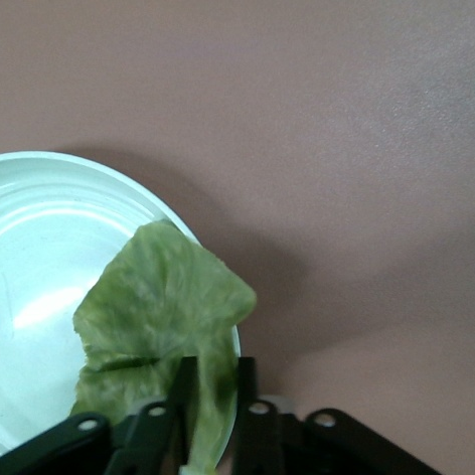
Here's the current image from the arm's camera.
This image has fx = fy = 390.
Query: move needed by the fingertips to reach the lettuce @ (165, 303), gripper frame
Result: 0.8 inches to the left, 1.3 inches up, 0.0 inches back.
